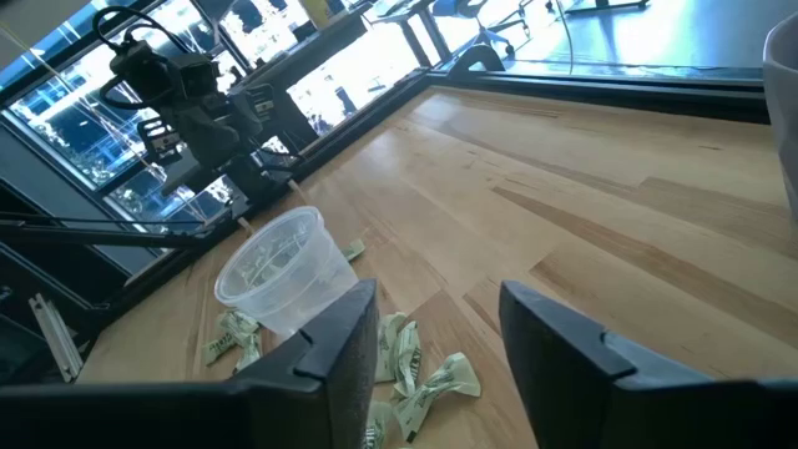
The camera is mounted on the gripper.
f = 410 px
In image coordinates where y increases downward, which object has the smaller y value: the green-and-white packet at (453, 378) or the round plastic cup?
=> The round plastic cup
If the gripper moved right, as seen from its wrist camera, would that carry it toward the round plastic cup?
=> No
In the camera's image, would moving the round plastic cup straight to the right head it toward the green-and-white packet at (453, 378)?
=> Yes
Compared with the green-and-white packet at (453, 378), does the round plastic cup have more room between it and the photo's bottom edge?
=> Yes
